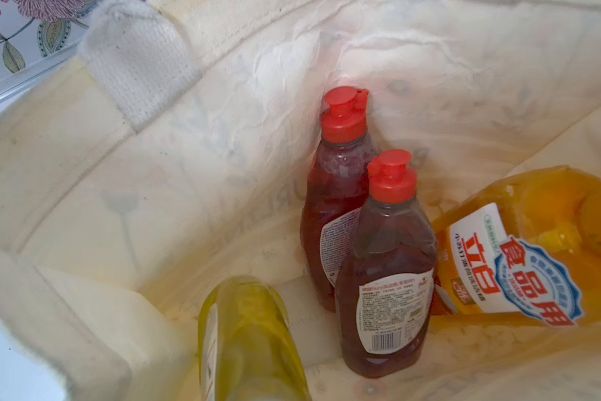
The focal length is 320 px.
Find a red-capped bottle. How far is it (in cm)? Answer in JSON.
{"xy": [385, 284], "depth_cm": 22.6}
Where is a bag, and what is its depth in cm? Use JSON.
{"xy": [126, 190], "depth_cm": 14.9}
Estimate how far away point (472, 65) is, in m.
0.171
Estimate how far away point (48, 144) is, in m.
0.118
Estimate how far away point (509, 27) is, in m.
0.152
